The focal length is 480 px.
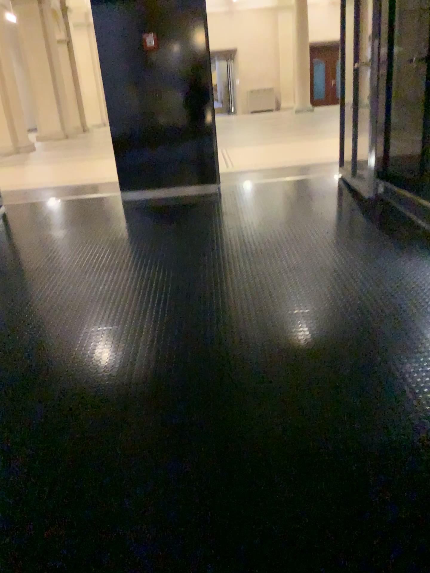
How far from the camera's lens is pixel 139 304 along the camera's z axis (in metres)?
2.77

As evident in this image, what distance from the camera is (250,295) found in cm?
279

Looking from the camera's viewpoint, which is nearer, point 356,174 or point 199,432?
point 199,432

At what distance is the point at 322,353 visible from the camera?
2.20m

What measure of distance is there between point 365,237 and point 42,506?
9.16ft

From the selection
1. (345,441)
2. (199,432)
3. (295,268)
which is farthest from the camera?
(295,268)

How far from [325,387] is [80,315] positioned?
4.69ft

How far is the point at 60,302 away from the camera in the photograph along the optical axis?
283 cm

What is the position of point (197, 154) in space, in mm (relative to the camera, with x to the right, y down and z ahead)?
(-173, -1287, 4871)

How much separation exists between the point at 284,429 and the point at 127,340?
1.00 m

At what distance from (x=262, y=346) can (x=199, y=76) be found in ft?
10.8

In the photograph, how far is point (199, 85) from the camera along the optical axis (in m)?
4.66

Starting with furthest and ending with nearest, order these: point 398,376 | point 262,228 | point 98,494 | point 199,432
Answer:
point 262,228 > point 398,376 > point 199,432 > point 98,494

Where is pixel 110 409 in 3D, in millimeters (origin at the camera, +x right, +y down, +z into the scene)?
(-424, 526, 1937)

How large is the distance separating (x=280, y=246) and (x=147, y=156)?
2108mm

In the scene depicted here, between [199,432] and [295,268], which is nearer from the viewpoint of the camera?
[199,432]

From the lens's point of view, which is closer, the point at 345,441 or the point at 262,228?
the point at 345,441

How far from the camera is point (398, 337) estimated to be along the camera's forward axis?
7.40 feet

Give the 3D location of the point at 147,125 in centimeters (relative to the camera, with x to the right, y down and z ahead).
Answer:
(-67, -156, 480)

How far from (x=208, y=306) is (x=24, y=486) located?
135cm

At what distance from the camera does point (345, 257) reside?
316 centimetres

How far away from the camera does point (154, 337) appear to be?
242 cm

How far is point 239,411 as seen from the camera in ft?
6.11
